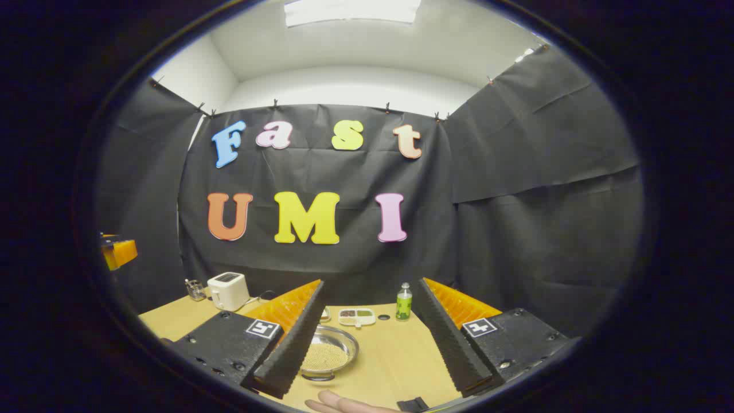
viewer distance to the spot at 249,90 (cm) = 129.4
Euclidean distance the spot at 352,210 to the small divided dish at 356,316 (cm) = 63.7
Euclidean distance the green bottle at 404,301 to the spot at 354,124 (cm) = 118.1
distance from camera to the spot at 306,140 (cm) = 102.9
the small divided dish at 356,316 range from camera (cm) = 70.0
